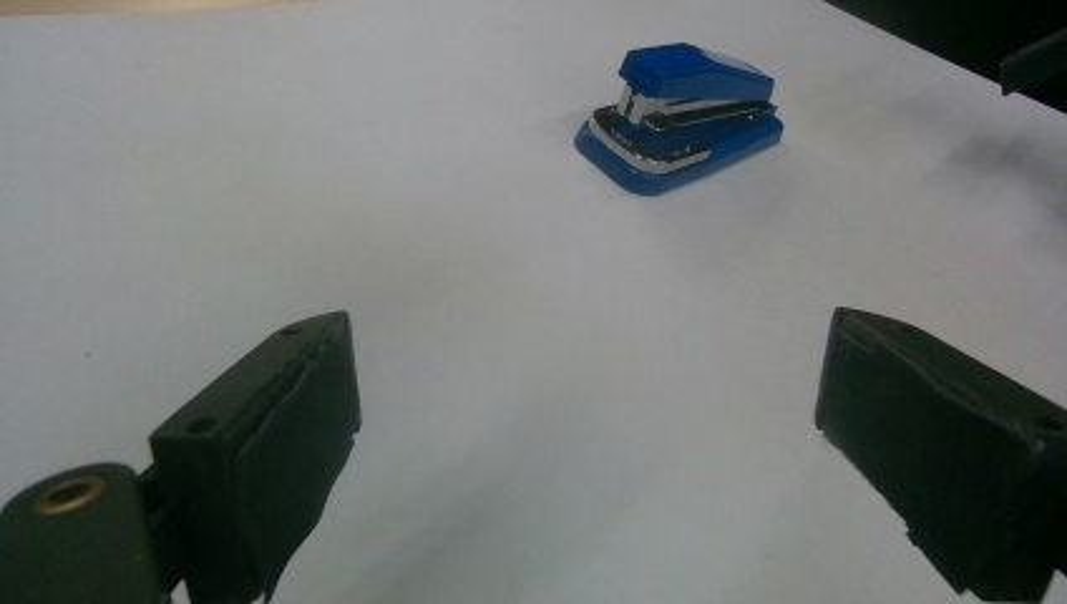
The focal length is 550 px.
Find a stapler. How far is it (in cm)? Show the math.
Location: (690, 119)
Endpoints: (648, 49), (700, 178)
Apparent size = sqrt((700 - 648)**2 + (178 - 49)**2) = 139 px
Real size ~ 6.9 cm
Depth = focal length * real size / apparent size = 550 * 6.9 / 139 = 27.3 cm
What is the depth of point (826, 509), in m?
0.175
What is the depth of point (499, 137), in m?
0.279
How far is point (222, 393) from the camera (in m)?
0.069
